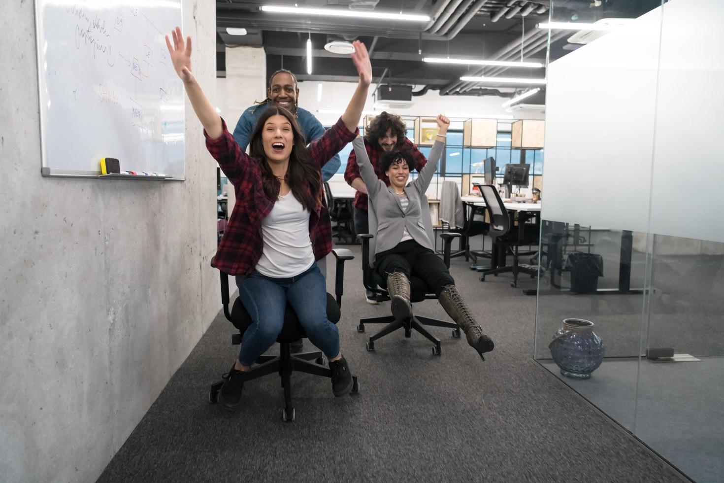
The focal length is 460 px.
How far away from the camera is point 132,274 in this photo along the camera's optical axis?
1666 mm

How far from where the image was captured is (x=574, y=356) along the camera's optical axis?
2.11 meters

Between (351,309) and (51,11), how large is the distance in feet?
8.98

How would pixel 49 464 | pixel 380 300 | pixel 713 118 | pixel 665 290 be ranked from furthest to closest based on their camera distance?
pixel 380 300 → pixel 665 290 → pixel 713 118 → pixel 49 464

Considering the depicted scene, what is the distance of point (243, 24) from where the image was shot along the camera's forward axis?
248 inches

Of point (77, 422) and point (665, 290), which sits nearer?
point (77, 422)

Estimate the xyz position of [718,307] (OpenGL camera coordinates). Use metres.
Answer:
(1.13, -0.21, -1.46)

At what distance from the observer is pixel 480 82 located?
9594mm

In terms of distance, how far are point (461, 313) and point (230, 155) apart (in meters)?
1.25

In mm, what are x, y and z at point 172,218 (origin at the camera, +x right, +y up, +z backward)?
(-889, 110, -2158)

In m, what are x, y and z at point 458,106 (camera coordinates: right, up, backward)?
(2.37, 3.30, -11.27)

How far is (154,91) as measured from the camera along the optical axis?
6.13 feet

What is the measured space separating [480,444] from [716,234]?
1.03 meters

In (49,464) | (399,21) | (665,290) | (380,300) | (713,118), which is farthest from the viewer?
(399,21)

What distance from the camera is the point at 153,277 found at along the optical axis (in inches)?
74.6

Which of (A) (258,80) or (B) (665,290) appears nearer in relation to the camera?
(B) (665,290)

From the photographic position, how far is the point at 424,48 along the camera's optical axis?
28.4 feet

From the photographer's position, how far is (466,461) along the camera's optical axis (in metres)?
1.55

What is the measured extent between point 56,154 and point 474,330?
5.46ft

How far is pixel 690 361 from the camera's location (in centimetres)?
157

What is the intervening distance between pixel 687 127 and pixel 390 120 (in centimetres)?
196

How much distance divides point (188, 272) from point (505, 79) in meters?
6.97
